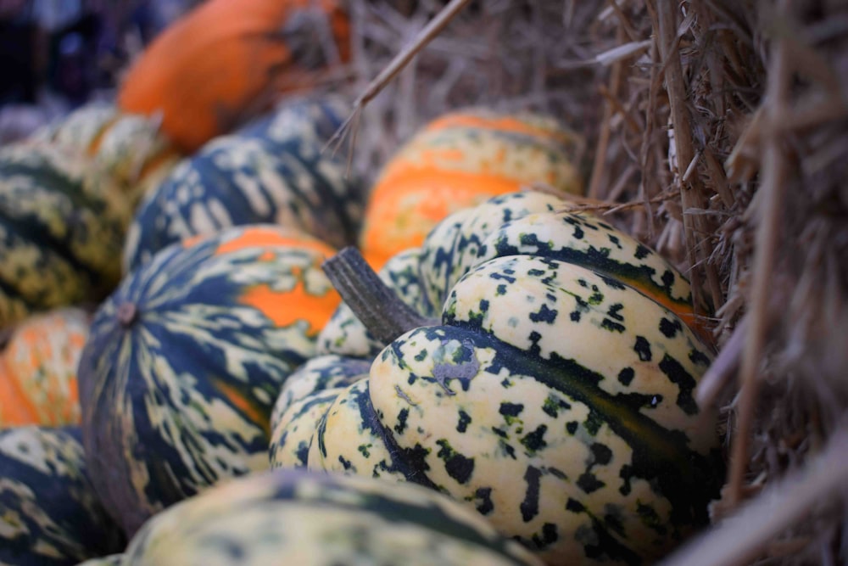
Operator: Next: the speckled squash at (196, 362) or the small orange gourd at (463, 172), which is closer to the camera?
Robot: the speckled squash
